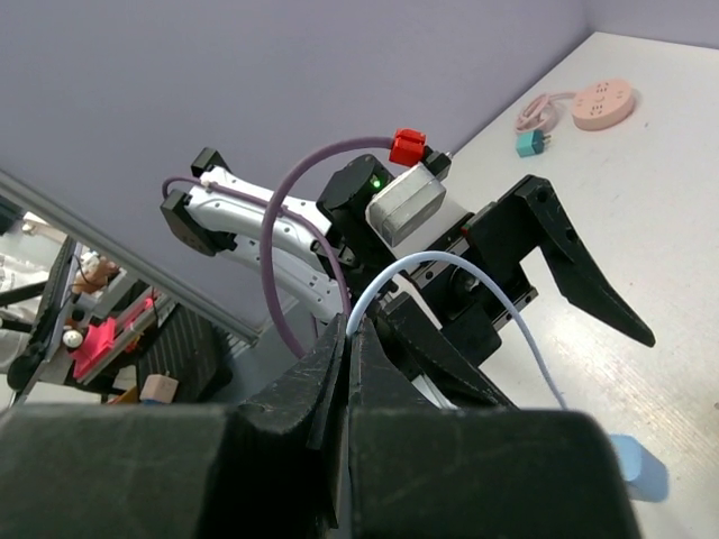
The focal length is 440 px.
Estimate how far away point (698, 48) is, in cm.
75.3
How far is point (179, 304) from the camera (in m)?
1.249
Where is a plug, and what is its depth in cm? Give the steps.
Position in the image: (533, 140)
Edges: (516, 146), (549, 139)
Size in pixels = √((549 - 516)² + (146 - 139)²) = 34 px
Physical size ≈ 6.6 cm
Depth = focal length · physical size / size in pixels = 440 · 6.6 / 34 = 85.4 cm
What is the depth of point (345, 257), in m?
0.419
